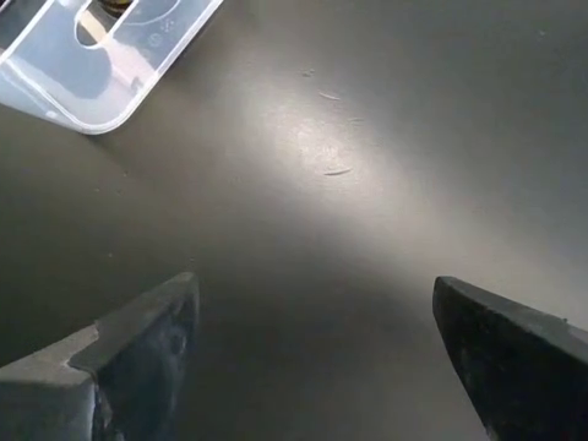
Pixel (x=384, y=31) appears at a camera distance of 204 millimetres.
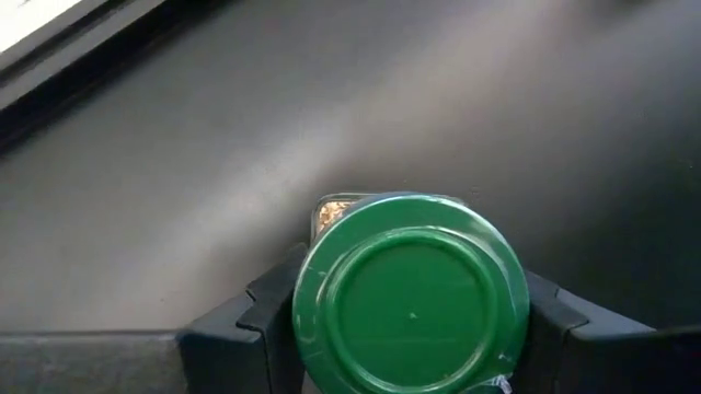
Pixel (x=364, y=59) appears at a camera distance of 183 millimetres.
